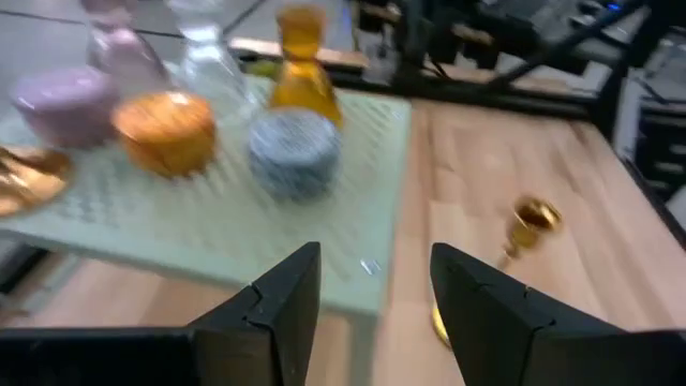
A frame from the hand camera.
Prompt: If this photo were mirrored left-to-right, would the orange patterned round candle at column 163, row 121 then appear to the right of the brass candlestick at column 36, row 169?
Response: no

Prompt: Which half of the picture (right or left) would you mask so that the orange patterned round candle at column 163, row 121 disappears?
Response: left

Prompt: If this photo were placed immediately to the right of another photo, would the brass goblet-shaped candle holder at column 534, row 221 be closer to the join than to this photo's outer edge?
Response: no

